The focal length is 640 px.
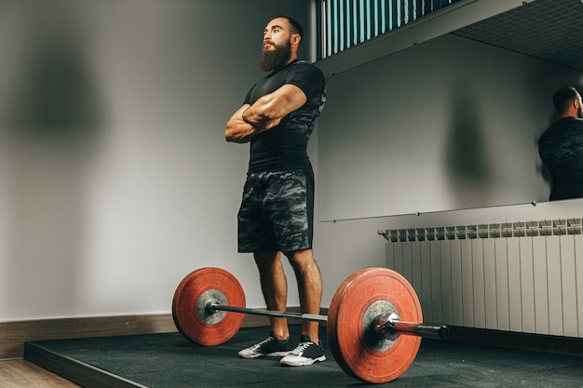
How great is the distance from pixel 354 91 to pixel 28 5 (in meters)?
1.89

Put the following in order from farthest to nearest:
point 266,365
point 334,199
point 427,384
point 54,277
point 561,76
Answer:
point 334,199, point 54,277, point 561,76, point 266,365, point 427,384

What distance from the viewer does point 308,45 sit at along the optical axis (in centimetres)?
433

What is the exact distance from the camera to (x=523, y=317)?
2.79 m

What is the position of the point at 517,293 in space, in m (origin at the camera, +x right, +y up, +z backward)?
(1.00, -0.44, -2.82)

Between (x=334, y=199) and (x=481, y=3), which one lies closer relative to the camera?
(x=481, y=3)

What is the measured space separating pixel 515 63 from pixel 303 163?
1223 millimetres

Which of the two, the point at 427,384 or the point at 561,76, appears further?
the point at 561,76

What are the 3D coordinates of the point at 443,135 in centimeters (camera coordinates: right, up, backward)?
(79, 30, -331)

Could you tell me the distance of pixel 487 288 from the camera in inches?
116

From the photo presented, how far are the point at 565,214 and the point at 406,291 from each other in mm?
1060

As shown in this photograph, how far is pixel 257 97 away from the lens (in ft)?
8.48

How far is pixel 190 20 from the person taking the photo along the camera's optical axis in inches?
154

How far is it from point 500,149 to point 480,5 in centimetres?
70

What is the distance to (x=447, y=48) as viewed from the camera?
3281 millimetres

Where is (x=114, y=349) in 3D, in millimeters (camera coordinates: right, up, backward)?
(-808, -708, -2912)

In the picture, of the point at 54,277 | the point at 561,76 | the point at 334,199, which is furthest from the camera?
the point at 334,199

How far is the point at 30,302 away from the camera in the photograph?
3.29m

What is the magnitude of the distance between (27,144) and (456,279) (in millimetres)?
2294

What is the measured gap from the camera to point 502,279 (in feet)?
9.46

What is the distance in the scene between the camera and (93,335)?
3.42 metres

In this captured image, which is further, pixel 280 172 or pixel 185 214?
pixel 185 214

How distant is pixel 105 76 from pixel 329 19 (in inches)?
58.3
